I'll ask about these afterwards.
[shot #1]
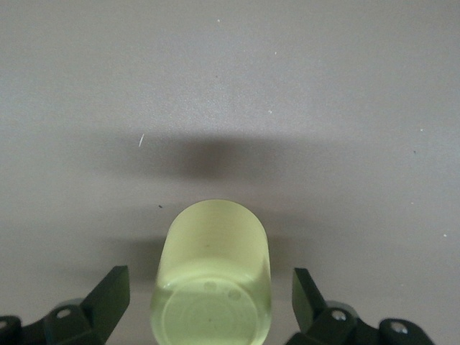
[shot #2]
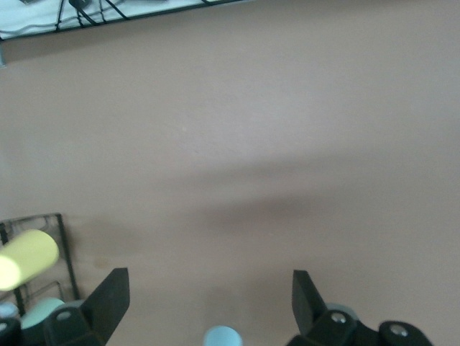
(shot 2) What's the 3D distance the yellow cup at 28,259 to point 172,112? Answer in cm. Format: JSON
{"result_cm": 34.0}
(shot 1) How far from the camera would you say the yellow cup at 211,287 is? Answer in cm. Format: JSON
{"result_cm": 12.2}
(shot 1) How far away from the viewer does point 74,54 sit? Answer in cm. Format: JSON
{"result_cm": 18.7}
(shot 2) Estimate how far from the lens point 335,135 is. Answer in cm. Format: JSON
{"result_cm": 50.9}
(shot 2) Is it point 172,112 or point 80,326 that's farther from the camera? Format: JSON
{"result": "point 172,112"}
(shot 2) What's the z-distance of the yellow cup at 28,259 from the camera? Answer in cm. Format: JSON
{"result_cm": 44.0}
